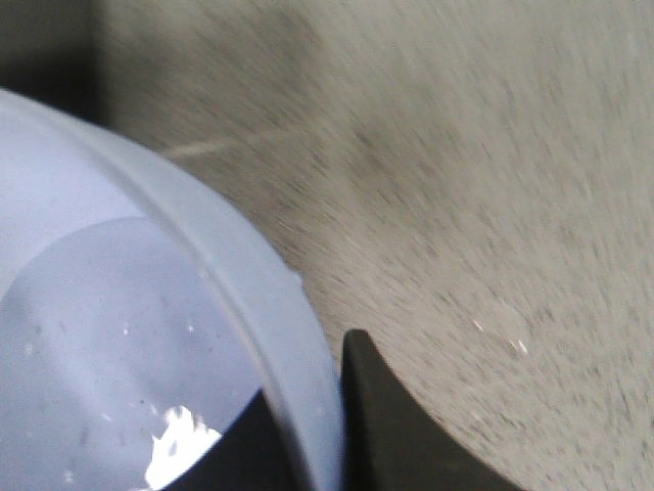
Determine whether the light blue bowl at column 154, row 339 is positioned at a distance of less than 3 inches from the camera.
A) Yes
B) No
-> B
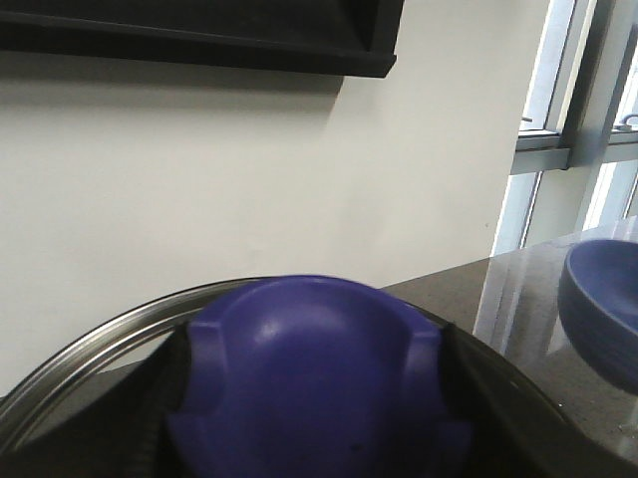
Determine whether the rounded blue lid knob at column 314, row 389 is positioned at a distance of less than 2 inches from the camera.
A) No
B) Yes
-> A
